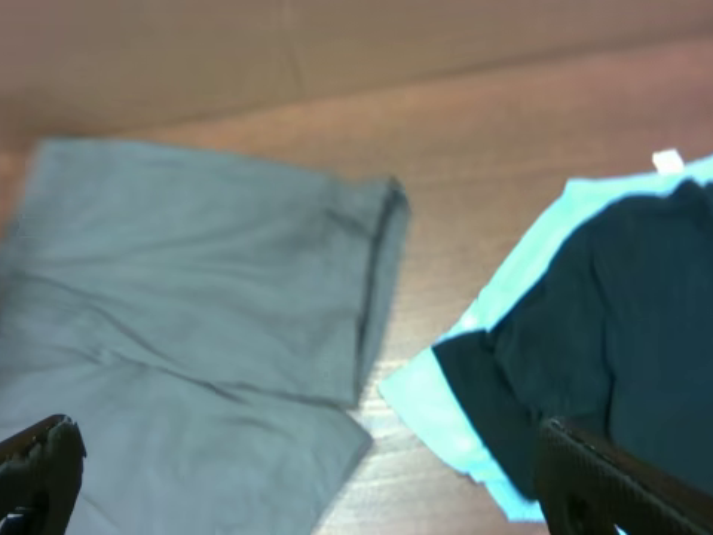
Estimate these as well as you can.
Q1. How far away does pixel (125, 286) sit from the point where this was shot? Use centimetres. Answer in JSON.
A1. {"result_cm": 55.7}

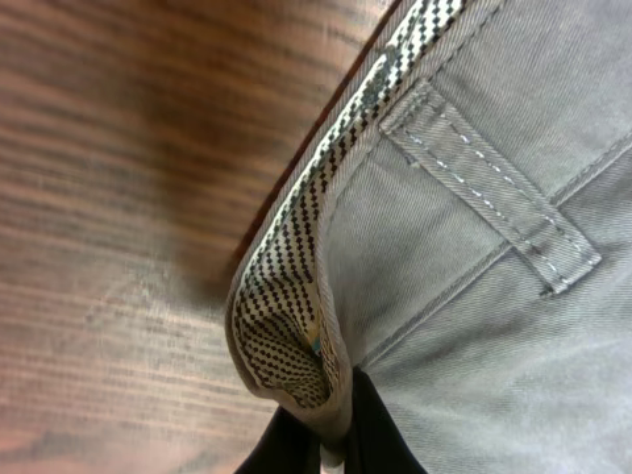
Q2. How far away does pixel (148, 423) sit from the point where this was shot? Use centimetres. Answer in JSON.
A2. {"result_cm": 10.9}

